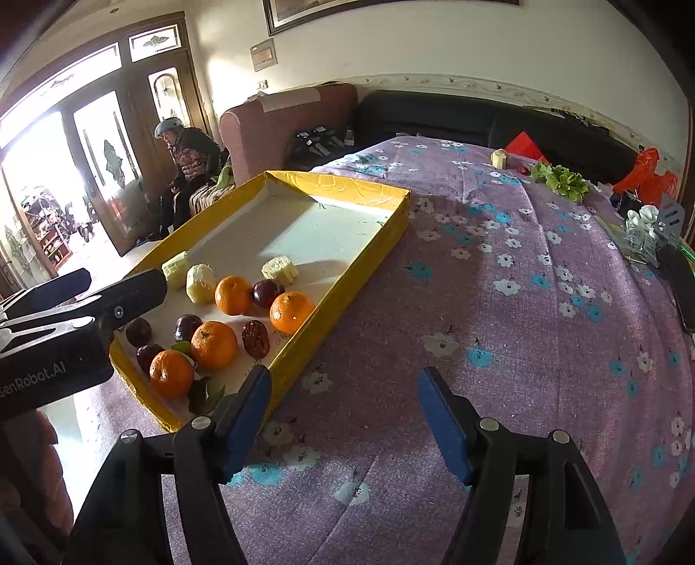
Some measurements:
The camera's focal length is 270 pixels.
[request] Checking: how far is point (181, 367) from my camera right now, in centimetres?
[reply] Around 16.0 cm.
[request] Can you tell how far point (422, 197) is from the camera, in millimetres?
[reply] Depth: 321 mm.
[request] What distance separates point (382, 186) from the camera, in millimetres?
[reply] Somewhere near 291 mm.
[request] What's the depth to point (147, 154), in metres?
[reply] 1.928 m.
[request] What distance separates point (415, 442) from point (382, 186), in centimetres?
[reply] 26.5 cm or so.
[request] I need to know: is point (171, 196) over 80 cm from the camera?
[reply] yes
